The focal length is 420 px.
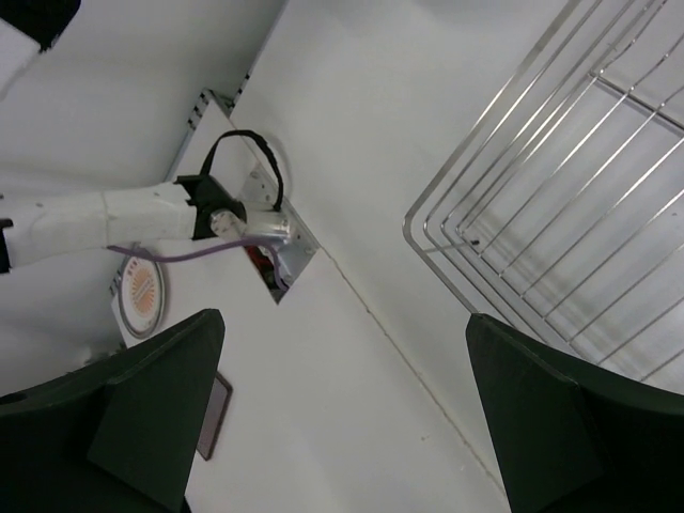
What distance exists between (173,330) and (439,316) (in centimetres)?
41.1

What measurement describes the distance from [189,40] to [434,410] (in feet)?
2.392

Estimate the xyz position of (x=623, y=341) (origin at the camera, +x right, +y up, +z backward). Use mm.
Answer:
(251, -73, -381)

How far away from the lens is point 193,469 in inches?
32.21

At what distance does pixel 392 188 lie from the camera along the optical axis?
1.766 feet

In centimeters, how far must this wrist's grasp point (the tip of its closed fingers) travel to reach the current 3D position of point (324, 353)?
47.2

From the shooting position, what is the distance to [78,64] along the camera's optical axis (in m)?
0.676

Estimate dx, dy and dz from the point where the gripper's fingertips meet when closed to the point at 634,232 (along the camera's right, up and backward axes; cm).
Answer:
(26.1, 4.8, -22.9)

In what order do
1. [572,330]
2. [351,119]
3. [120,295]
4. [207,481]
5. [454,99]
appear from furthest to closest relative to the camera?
[120,295] > [207,481] > [351,119] > [454,99] > [572,330]

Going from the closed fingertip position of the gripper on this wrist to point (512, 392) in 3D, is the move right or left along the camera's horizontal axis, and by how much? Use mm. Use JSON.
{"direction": "right", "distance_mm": 45}

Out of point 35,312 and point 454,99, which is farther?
point 35,312

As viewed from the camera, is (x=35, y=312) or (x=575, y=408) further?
(x=35, y=312)

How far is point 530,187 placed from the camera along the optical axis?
1.425 feet

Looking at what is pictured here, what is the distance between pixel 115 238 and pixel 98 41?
400mm

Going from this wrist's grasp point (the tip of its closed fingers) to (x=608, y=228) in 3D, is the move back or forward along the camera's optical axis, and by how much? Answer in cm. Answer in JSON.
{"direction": "forward", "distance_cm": 24.1}

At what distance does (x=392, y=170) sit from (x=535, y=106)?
0.180 meters

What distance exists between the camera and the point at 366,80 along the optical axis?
22.35 inches

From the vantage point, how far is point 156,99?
0.791m

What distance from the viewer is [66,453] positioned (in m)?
0.068

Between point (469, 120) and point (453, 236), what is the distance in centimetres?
13.3

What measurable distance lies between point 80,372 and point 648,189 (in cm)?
43.8

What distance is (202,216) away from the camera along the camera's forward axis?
53.7 cm

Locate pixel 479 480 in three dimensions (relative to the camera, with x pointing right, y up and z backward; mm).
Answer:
(143, -242, -462)

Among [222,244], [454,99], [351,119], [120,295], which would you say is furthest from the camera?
[120,295]

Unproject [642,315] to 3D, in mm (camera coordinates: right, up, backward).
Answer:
(263, -49, -373)

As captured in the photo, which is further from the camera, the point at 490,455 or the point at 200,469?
the point at 200,469

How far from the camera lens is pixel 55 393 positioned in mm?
77
